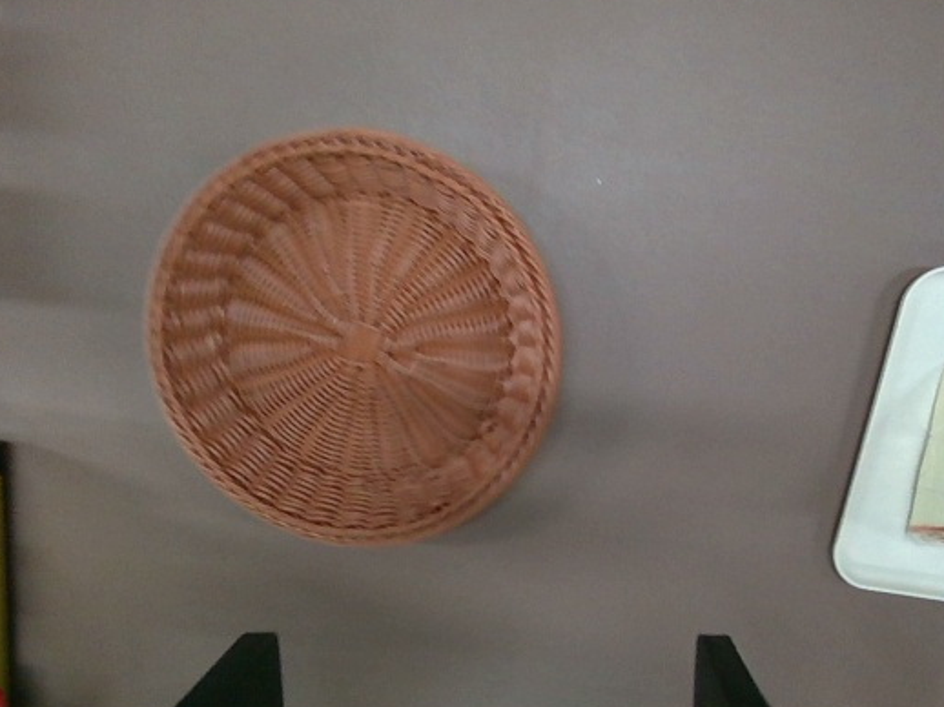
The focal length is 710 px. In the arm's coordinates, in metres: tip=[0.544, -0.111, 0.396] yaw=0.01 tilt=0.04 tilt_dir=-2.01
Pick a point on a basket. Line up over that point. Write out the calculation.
Basket: pixel (352, 336)
Where the gripper would land: (534, 394)
Offset right in the picture ≈ -0.138 m
Offset up in the picture ≈ 0.041 m
Picture right, in the arm's axes = (cos(yaw), sin(yaw)) = (cos(0.01), sin(0.01)) = (1.000, 0.010)
Picture up, in the arm's axes = (-sin(yaw), cos(yaw)) = (-0.010, 1.000)
Move = offset right × picture right + offset up × picture up = -0.138 × (1.000, 0.010) + 0.041 × (-0.010, 1.000) = (-0.138, 0.040) m
Goal = tip + move = (0.544, -0.111) + (-0.138, 0.040) = (0.406, -0.071) m
Length of the move = √((-0.138)² + 0.040²) = 0.144 m
Lined up to begin with (within 0.02 m)? 0.144 ≥ 0.02, so no
